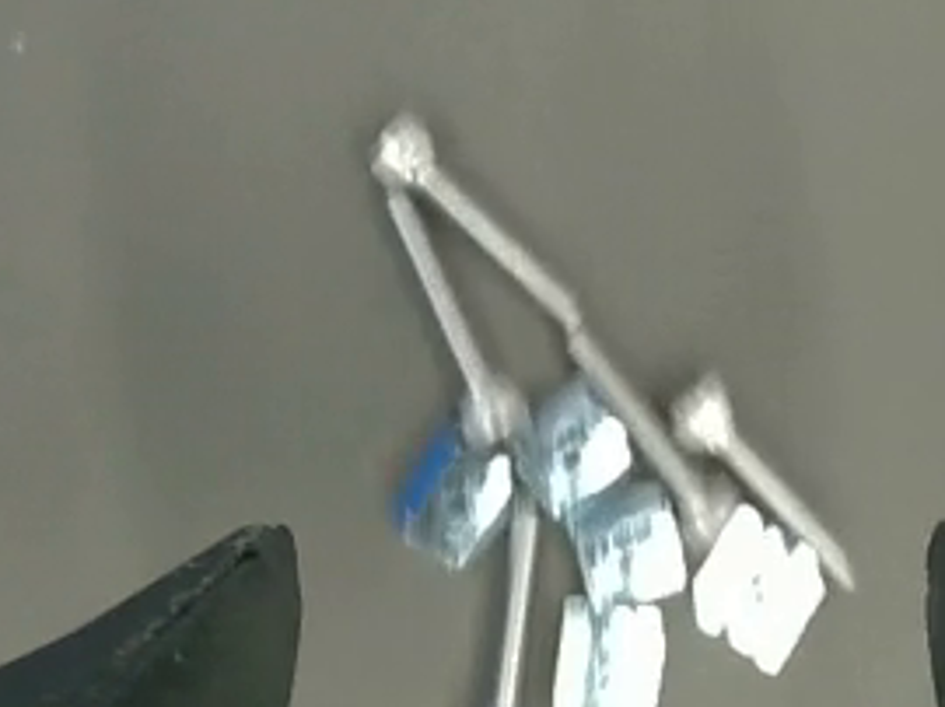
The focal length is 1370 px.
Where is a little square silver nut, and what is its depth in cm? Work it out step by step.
Pixel: (624, 530)
Edge pixels: (613, 487), (644, 602)
Apparent size = √((644 − 613)² + (602 − 487)²) = 119 px
True size ≈ 2.2 cm
Distance = focal length × true size ÷ apparent size = 1370 × 2.2 ÷ 119 = 25.3 cm
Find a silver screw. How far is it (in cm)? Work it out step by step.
Pixel: (407, 162)
Edge pixels: (381, 133), (577, 328)
Apparent size = √((577 − 381)² + (328 − 133)²) = 276 px
True size ≈ 5.1 cm
Distance = focal length × true size ÷ apparent size = 1370 × 5.1 ÷ 276 = 25.3 cm
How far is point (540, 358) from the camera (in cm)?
26.0
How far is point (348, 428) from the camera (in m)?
0.253
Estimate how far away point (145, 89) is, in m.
0.247
